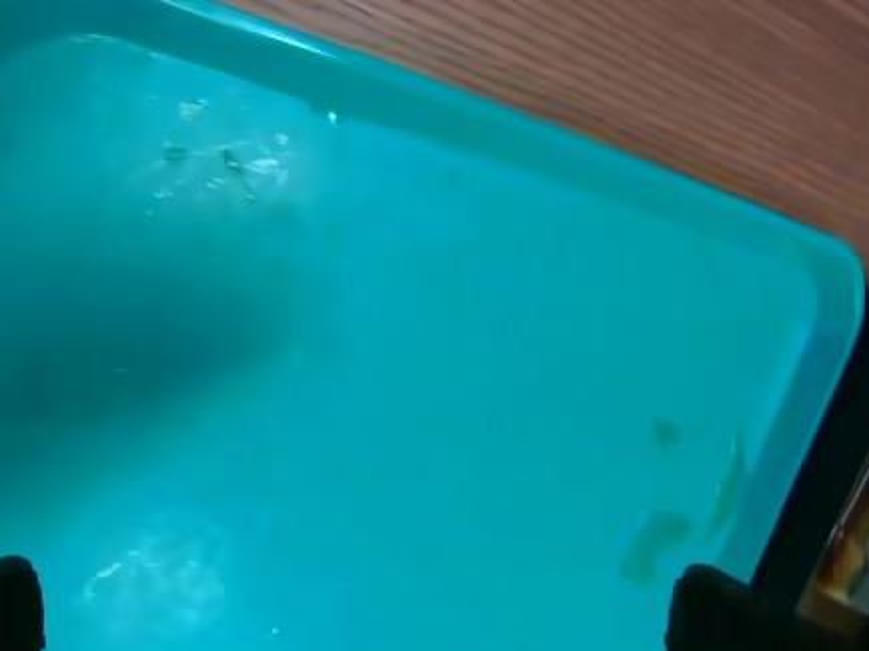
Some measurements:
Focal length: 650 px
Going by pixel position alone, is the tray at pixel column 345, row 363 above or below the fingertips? above
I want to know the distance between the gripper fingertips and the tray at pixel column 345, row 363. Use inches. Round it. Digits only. 6
